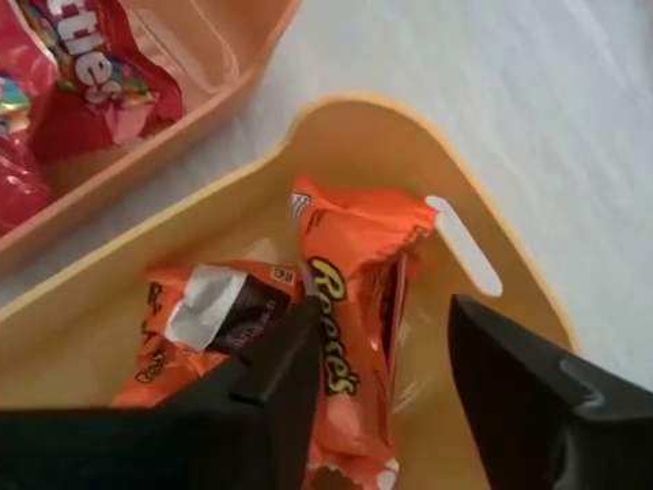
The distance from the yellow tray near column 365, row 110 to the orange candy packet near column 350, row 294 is 4.5 centimeters.
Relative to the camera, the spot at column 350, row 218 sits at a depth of 10.4 centimeters.
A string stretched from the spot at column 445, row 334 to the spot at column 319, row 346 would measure 7.0 centimeters.
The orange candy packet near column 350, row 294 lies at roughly 10.1 centimeters from the camera.
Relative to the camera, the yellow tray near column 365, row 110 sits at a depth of 10.9 centimeters.
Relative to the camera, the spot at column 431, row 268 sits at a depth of 13.9 centimeters.
